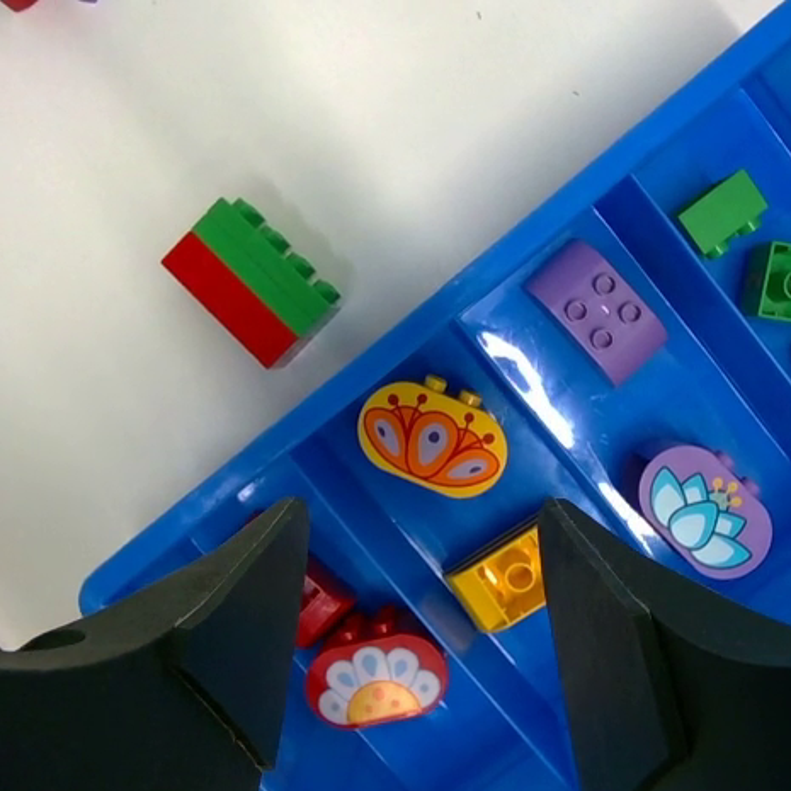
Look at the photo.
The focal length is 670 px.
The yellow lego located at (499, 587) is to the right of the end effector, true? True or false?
True
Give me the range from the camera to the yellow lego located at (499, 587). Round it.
12 inches
